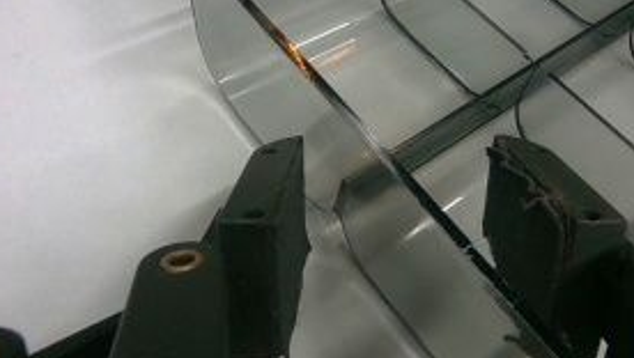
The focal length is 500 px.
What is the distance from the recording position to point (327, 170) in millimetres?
102

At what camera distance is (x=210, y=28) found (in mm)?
118

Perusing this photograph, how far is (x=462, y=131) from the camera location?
0.431 feet

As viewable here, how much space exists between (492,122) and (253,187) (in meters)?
0.09

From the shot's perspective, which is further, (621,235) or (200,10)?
(200,10)

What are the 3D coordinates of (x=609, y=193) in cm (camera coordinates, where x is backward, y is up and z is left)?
(-11.9, -0.4, -7.3)

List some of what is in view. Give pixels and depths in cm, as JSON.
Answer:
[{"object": "box wall", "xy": [256, 24], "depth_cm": 9.3}]

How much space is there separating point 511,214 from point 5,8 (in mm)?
150

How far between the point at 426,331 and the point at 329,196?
3.5 cm

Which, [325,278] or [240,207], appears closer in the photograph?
[240,207]

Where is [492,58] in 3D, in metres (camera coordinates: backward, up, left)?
(-0.136, 0.034, -0.049)

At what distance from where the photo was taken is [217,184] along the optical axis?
0.12 meters

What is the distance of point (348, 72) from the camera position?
0.14 meters

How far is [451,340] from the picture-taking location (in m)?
0.09

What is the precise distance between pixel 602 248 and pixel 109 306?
0.10 meters

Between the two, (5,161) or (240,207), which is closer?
(240,207)

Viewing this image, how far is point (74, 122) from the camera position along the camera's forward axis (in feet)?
0.43

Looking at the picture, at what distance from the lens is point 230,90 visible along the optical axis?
0.428 feet
